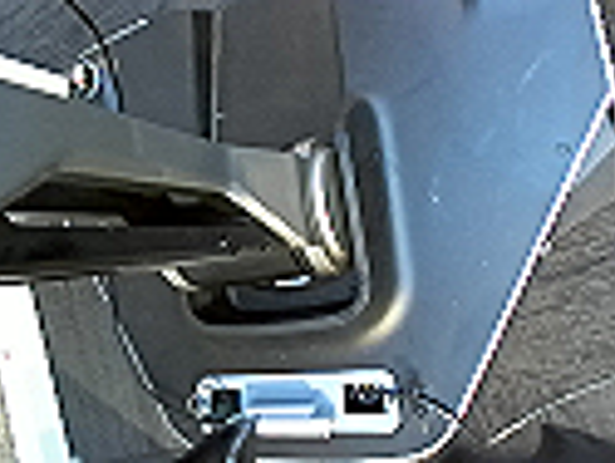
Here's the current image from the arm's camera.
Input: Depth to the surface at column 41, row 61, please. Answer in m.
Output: 1.037 m
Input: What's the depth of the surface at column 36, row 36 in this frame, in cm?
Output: 103.8 cm
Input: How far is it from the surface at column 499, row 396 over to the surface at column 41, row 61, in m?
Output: 1.185 m
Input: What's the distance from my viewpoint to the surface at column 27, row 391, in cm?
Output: 86.7 cm
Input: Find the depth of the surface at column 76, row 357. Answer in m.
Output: 0.873 m
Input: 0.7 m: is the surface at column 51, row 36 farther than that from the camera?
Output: Yes
